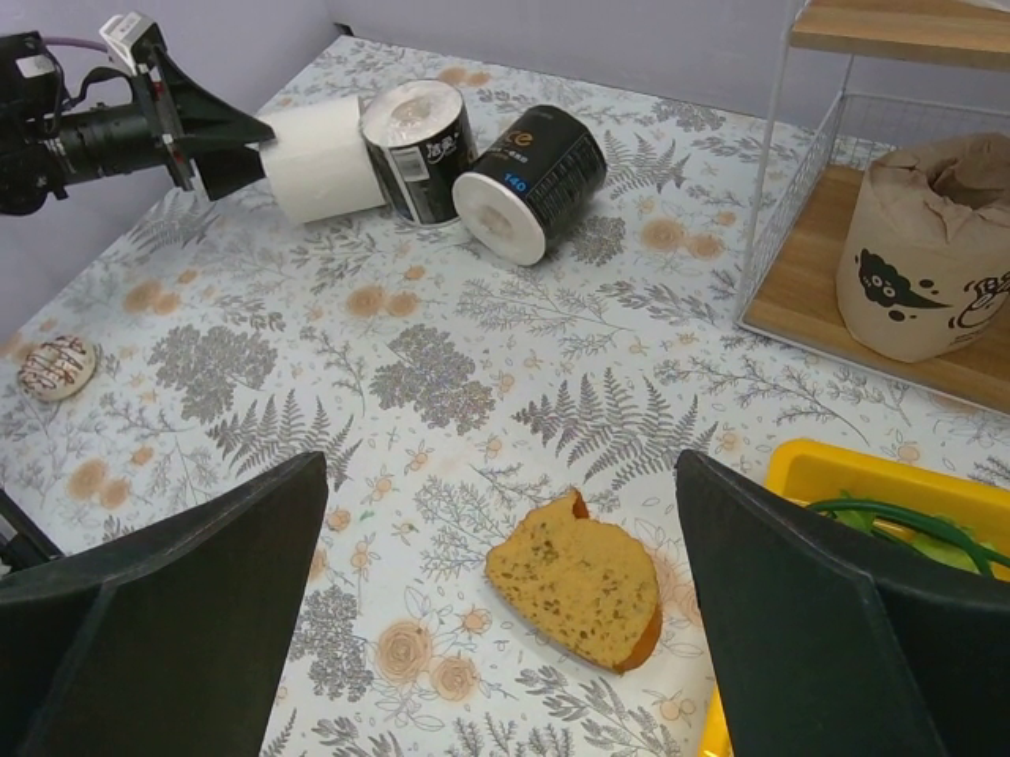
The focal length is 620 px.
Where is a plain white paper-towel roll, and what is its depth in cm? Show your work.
Location: (317, 166)
Opposite edges: (305, 108), (331, 215)
Span in pixels = √((331 - 305)² + (215 - 108)²) = 110 px
True span ≈ 10.5 cm
Depth = focal length · true span / span in pixels = 620 · 10.5 / 110 = 59.2 cm
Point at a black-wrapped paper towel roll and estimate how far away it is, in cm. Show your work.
Location: (524, 190)
Opposite edges: (478, 238), (588, 129)
Span in pixels = √((588 - 478)² + (238 - 129)²) = 155 px
True span ≈ 13.6 cm
Depth = focal length · true span / span in pixels = 620 · 13.6 / 155 = 54.4 cm
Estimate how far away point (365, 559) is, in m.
0.468
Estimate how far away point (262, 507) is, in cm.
11.0
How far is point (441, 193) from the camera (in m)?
0.599
